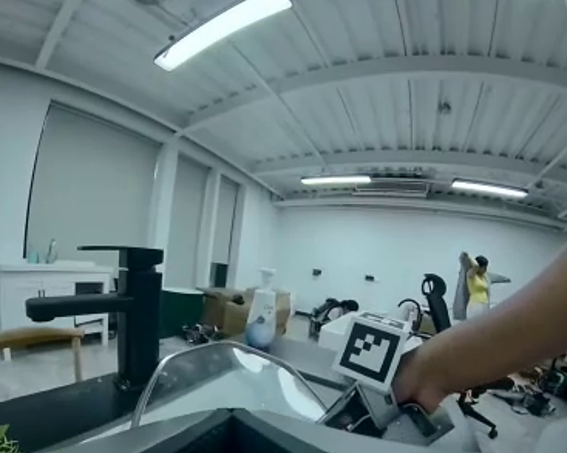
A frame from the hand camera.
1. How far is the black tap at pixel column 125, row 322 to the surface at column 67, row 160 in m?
2.83 meters
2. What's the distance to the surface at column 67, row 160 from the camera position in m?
1.88 meters
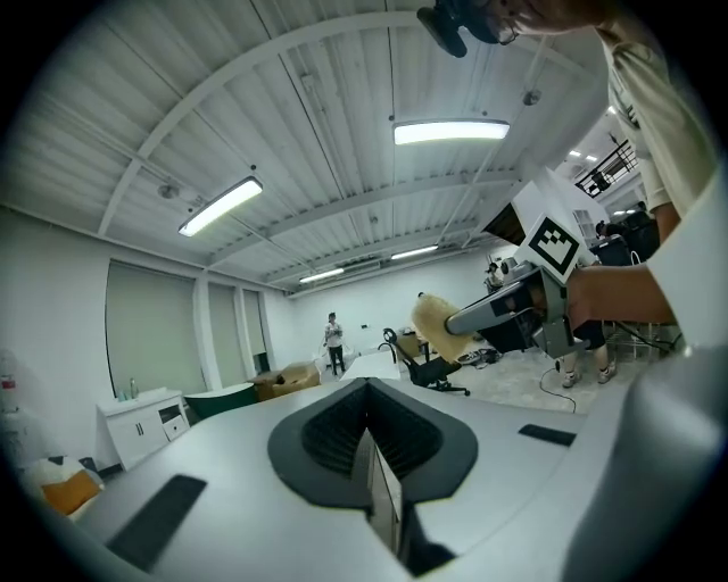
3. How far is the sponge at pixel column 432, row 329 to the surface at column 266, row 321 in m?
4.65 meters
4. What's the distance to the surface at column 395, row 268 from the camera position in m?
4.55 meters
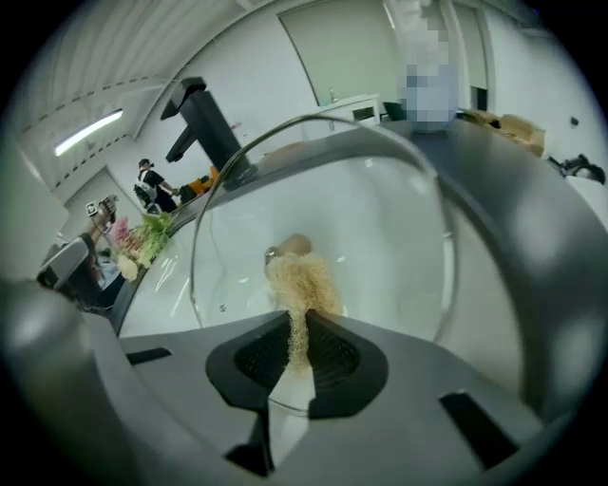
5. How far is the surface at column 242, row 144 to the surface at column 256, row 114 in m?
0.57 meters
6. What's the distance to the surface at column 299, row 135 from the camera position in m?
2.08 meters
